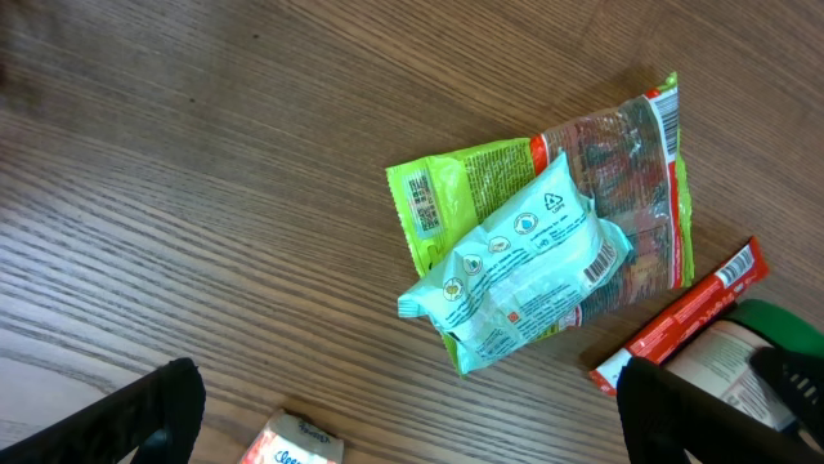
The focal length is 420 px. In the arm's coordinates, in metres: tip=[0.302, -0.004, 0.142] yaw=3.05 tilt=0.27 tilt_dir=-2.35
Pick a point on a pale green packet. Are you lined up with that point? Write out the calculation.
Pale green packet: pixel (533, 259)
Going straight down, the gripper lands at: (366, 225)
Offset right in the picture ≈ 0.087 m
Offset up in the picture ≈ -0.013 m
Picture right, in the arm's axes = (cos(yaw), sin(yaw)) = (cos(3.05), sin(3.05)) = (-0.996, 0.091)
Picture up, in the arm's axes = (-sin(yaw), cos(yaw)) = (-0.091, -0.996)
Move = offset right × picture right + offset up × picture up = 0.087 × (-0.996, 0.091) + (-0.013) × (-0.091, -0.996) = (-0.085, 0.021) m
New position = tip + move = (0.302, -0.004) + (-0.085, 0.021) = (0.217, 0.017) m
Distance to move = √((-0.085)² + 0.021²) = 0.088 m
Lined up (within 0.02 m)? 0.088 ≥ 0.02, so no
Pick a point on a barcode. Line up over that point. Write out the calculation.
Barcode: pixel (742, 262)
Going straight down, the gripper lands at: (366, 225)
Offset right in the picture ≈ 0.264 m
Offset up in the picture ≈ -0.035 m
Picture right, in the arm's axes = (cos(yaw), sin(yaw)) = (cos(3.05), sin(3.05)) = (-0.996, 0.091)
Picture up, in the arm's axes = (-sin(yaw), cos(yaw)) = (-0.091, -0.996)
Move = offset right × picture right + offset up × picture up = 0.264 × (-0.996, 0.091) + (-0.035) × (-0.091, -0.996) = (-0.260, 0.059) m
New position = tip + move = (0.302, -0.004) + (-0.260, 0.059) = (0.042, 0.055) m
Distance to move = √((-0.260)² + 0.059²) = 0.267 m
Lined up to begin with (within 0.02 m)? 0.267 ≥ 0.02, so no
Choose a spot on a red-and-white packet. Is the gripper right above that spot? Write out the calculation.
Red-and-white packet: pixel (683, 320)
Going straight down, the gripper lands at: (366, 225)
Offset right in the picture ≈ 0.219 m
Offset up in the picture ≈ -0.074 m
Picture right, in the arm's axes = (cos(yaw), sin(yaw)) = (cos(3.05), sin(3.05)) = (-0.996, 0.091)
Picture up, in the arm's axes = (-sin(yaw), cos(yaw)) = (-0.091, -0.996)
Move = offset right × picture right + offset up × picture up = 0.219 × (-0.996, 0.091) + (-0.074) × (-0.091, -0.996) = (-0.211, 0.094) m
New position = tip + move = (0.302, -0.004) + (-0.211, 0.094) = (0.091, 0.090) m
Distance to move = √((-0.211)² + 0.094²) = 0.231 m
Lined up (within 0.02 m)? 0.231 ≥ 0.02, so no
